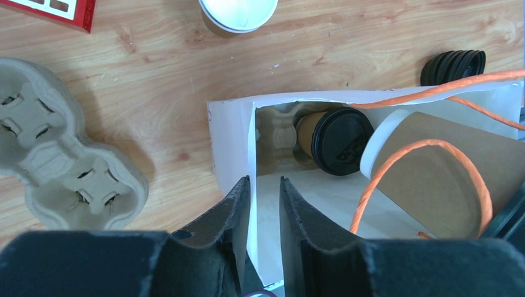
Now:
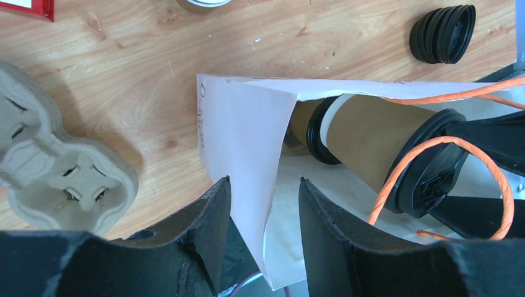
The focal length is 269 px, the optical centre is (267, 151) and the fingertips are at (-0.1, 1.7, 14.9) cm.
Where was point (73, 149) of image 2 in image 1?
[93, 153]
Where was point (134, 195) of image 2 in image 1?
[143, 203]
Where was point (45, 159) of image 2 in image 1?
[65, 161]
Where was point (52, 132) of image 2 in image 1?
[75, 135]
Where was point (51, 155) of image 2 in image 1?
[71, 157]
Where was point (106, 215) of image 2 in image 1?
[115, 220]
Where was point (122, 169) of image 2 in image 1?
[136, 176]
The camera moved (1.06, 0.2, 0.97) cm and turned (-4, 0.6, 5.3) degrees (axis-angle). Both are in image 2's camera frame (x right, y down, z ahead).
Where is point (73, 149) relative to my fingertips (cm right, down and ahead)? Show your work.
Same point in image 1: (93, 153)
Lens distortion: small
With the camera's turn undone = (93, 153) rotated by (4, -0.6, -5.3) degrees = (89, 150)
Shift in x = 89 − 73 = 16 px
Pixels from centre = 89 − 267 = -178 px
Depth = (focal length × move right − pixels from centre × move ahead) / shift = (269 × 1.06 − (-178) × 0.97) / 16 = (285.14 − (-172.66)) / 16 = 457.8 / 16 = 28.6 cm
Right of the camera ≈ -20.9 cm
Down from the camera ≈ -0.2 cm
From the fingertips = (right, down, depth) − fingertips = (-20.9, -0.2, 28.6) − (-0.1, 1.7, 14.9) = (-20.8, -1.9, 13.7) cm
Would the fingertips close on that exact spot? no
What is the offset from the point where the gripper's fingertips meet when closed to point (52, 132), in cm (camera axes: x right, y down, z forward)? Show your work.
Same point in image 1: (75, 135)
Lens distortion: small, but the parallax is too slight for a reliable depth
Depth by eye ≈ 27.2 cm
Right of the camera ≈ -22.1 cm
Down from the camera ≈ -1.9 cm
From the fingertips = (right, down, depth) − fingertips = (-22.1, -1.9, 27.2) − (-0.1, 1.7, 14.9) = (-22.0, -3.6, 12.3) cm
Would the fingertips close on that exact spot? no
